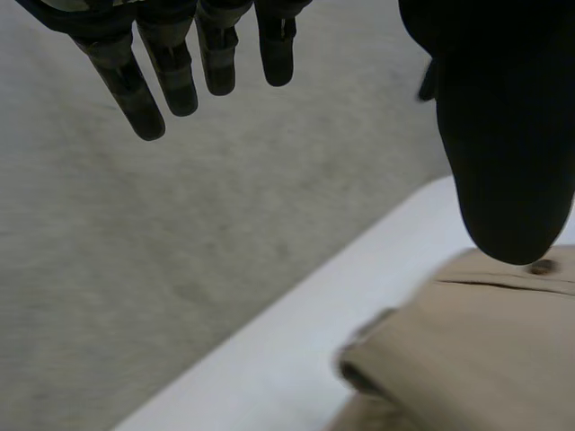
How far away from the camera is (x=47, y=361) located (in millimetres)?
487

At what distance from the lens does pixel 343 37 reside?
80.3cm

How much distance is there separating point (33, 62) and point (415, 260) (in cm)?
63.1

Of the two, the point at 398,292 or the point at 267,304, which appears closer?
the point at 398,292

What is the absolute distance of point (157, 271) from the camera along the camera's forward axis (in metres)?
0.57

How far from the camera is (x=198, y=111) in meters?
0.63

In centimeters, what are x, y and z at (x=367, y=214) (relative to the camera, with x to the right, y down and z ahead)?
(17.3, -1.0, 77.7)

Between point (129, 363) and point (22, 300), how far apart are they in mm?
173

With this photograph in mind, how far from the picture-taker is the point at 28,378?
18.74 inches

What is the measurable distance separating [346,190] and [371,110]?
0.21 metres

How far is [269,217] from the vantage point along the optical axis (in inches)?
26.28

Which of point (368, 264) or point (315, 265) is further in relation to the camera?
point (315, 265)

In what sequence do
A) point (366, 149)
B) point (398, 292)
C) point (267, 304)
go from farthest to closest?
point (366, 149), point (267, 304), point (398, 292)

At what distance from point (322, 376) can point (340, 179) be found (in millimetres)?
472

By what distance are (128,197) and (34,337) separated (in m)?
0.23

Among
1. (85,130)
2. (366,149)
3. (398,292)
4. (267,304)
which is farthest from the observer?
(366,149)

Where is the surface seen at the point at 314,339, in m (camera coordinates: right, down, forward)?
(0.033, 0.152, 0.440)

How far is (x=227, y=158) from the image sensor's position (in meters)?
0.64

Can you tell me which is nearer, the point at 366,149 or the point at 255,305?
the point at 255,305

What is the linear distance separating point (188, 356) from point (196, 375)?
50 mm

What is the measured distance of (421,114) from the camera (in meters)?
0.90

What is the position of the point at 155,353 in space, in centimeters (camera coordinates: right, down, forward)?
(-20.9, 21.3, 55.2)

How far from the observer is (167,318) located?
56.6 centimetres
